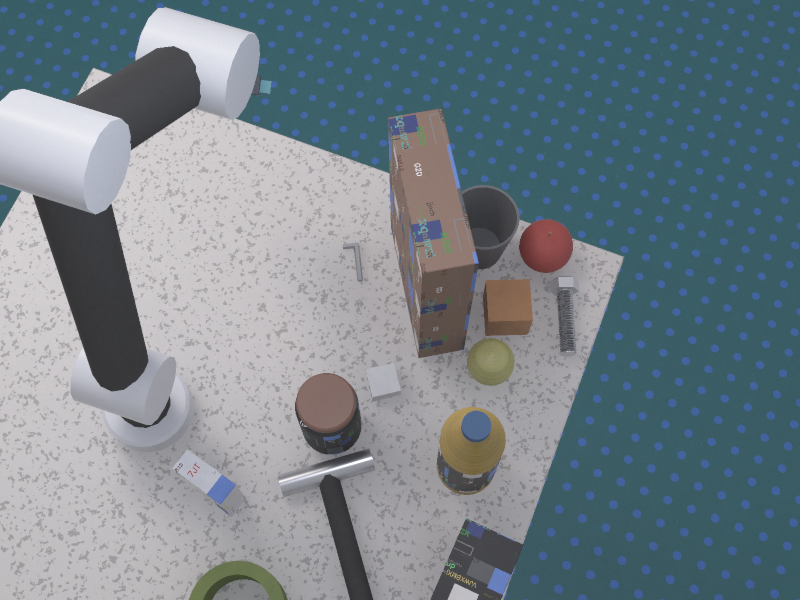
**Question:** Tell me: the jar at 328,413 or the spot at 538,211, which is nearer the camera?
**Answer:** jar at 328,413

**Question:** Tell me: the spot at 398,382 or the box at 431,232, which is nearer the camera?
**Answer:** box at 431,232

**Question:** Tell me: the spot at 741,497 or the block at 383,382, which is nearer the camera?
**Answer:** block at 383,382

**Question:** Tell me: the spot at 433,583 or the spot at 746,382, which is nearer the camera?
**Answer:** spot at 433,583

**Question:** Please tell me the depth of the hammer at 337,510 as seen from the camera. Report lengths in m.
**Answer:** 1.22

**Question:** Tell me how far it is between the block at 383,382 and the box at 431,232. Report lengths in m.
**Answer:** 0.27

